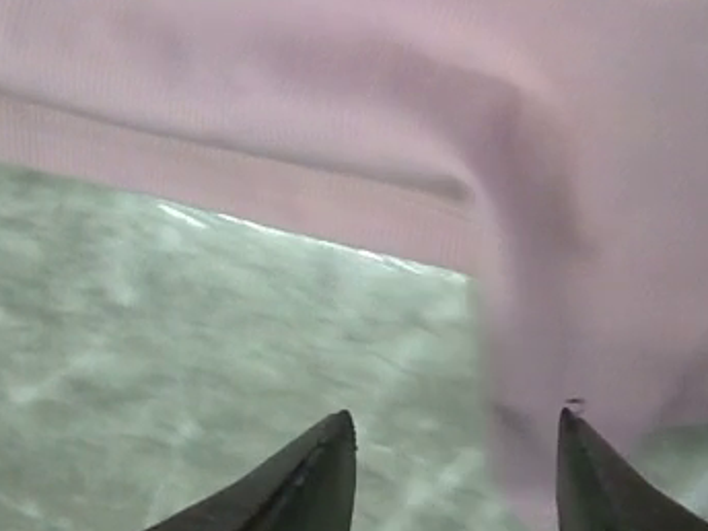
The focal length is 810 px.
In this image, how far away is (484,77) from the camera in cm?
17.7

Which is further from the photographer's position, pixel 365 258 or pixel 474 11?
pixel 365 258

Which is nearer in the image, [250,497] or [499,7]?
[250,497]

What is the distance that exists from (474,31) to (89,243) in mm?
121

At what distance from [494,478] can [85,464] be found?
0.12 metres

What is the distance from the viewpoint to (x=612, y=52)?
168 mm

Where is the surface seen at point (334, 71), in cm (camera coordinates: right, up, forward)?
(-0.4, 4.2, 18.1)

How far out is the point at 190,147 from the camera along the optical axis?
21.5cm

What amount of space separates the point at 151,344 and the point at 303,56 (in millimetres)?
96

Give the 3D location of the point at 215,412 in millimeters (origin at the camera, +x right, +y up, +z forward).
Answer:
(-38, -42, 233)

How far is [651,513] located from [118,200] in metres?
0.17

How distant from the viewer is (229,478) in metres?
0.24

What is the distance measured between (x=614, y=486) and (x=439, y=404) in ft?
0.36

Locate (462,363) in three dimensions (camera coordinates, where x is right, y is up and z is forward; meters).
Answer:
(0.028, -0.025, 0.205)

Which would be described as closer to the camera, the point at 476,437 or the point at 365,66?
the point at 365,66

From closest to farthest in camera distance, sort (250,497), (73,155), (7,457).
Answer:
1. (250,497)
2. (73,155)
3. (7,457)

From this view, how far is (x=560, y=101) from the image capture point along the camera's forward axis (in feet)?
0.57

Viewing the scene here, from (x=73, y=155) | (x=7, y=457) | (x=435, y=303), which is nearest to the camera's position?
(x=435, y=303)

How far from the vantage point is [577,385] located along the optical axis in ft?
0.62

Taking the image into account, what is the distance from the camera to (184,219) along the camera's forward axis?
222 millimetres

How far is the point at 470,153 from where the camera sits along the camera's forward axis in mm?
177

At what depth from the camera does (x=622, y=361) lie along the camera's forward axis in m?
0.18
